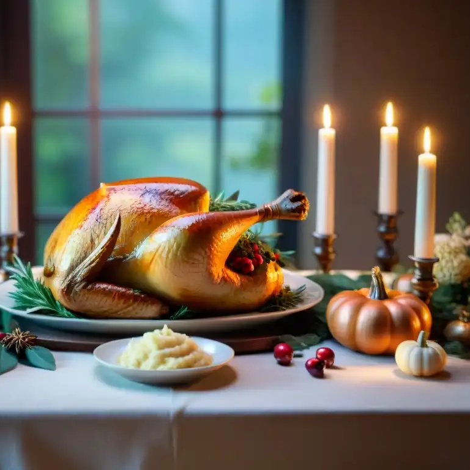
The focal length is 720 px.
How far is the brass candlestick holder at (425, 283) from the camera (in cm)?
120.9
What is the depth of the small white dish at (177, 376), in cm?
95.3
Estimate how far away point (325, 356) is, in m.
1.034
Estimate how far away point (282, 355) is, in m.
1.056
